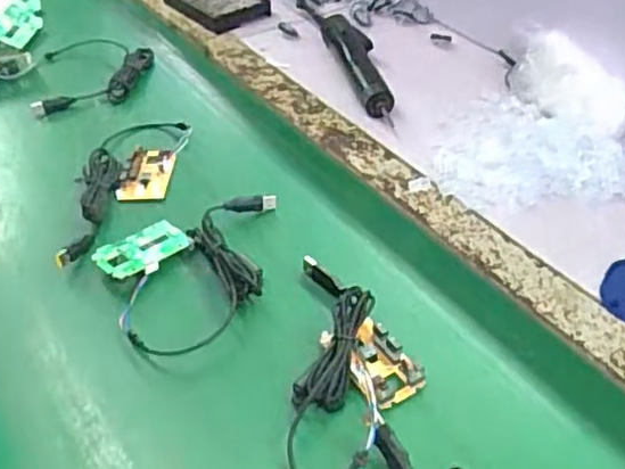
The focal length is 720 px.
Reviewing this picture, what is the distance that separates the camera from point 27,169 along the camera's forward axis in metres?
0.797

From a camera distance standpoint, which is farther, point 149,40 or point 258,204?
point 149,40

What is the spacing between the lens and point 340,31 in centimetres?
91.5

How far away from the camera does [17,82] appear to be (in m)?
0.930

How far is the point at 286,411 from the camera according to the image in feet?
1.667

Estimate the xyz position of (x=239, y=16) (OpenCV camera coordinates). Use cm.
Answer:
(-10.2, -30.7, 101.7)

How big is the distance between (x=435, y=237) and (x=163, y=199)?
0.268 meters

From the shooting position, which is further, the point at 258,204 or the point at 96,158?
the point at 96,158

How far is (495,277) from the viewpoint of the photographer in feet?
1.976

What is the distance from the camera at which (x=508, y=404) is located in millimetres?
503

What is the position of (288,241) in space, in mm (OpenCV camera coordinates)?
(-21, 7, 653)

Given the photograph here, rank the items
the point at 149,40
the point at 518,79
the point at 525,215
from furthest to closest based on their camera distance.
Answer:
1. the point at 149,40
2. the point at 518,79
3. the point at 525,215

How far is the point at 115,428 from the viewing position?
1.672 ft

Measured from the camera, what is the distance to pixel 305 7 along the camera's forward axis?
1045mm

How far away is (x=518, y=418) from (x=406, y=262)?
175 mm

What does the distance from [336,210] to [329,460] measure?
0.896ft

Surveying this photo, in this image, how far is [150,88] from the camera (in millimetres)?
900

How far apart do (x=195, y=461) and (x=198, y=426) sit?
1.18 inches

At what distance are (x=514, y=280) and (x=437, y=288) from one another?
0.066 meters

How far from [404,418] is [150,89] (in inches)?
22.24

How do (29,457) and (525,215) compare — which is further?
(525,215)

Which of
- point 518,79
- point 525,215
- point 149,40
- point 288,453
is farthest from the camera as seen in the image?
point 149,40

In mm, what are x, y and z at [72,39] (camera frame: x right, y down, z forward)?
(-331, -269, 1008)
